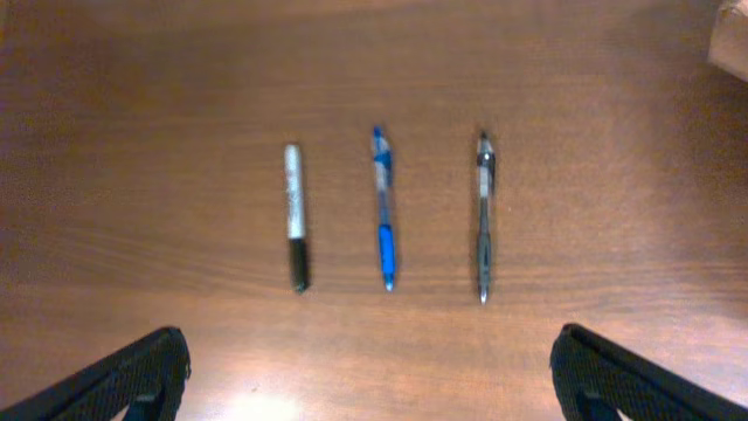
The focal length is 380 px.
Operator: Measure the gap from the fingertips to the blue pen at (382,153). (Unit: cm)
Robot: 25.6
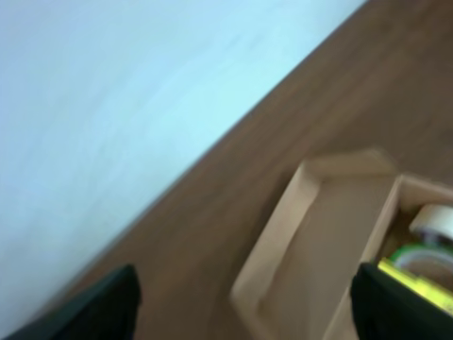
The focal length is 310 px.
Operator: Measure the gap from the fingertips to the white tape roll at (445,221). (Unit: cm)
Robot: 24.9
